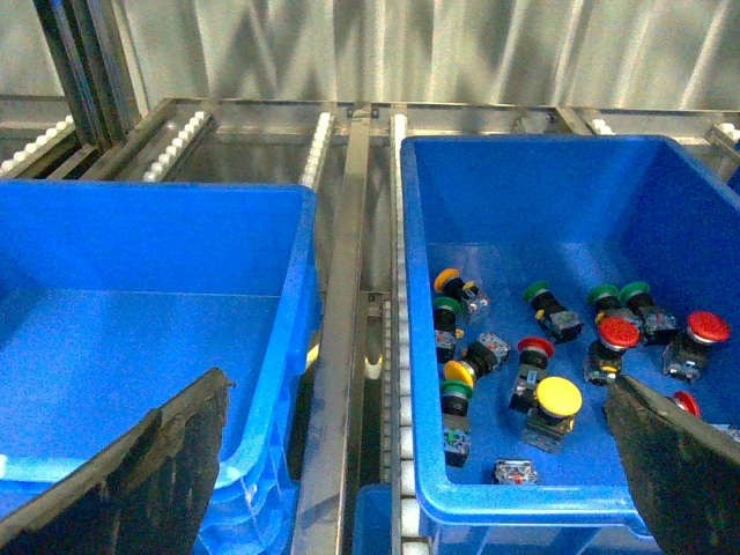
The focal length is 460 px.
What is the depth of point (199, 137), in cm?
94.9
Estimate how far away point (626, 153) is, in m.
0.63
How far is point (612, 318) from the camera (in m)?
0.49
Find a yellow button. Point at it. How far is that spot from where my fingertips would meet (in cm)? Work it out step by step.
Where the fingertips would meet: at (408, 380), depth: about 10.2 cm
Yellow button: at (559, 396), depth: about 42.0 cm
Ahead = object depth - fingertip depth = 42.0 - 10.2 = 31.8 cm
Right of the fingertips: about 16.5 cm
Down from the fingertips: about 8.2 cm
Distance = sqrt(ahead^2 + right^2 + down^2) = sqrt(31.8^2 + 16.5^2 + 8.2^2) = 36.8 cm
